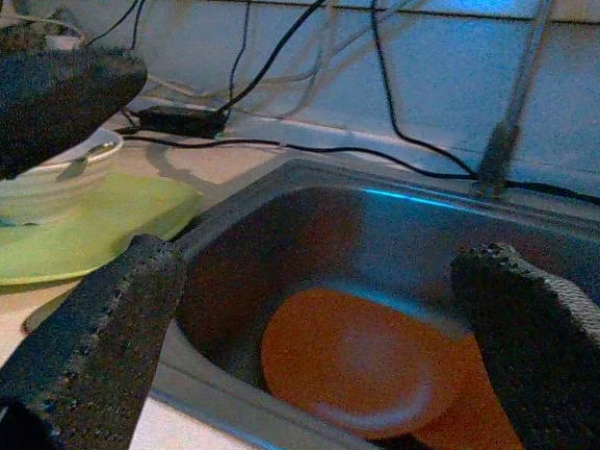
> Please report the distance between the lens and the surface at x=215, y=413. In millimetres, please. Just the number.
212
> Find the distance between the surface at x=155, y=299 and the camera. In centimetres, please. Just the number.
8.5
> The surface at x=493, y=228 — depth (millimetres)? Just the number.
470
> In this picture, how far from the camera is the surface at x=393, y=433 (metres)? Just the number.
0.372
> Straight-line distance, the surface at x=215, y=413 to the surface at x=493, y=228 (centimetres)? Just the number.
37.6
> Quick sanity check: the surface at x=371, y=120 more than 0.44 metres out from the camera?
yes
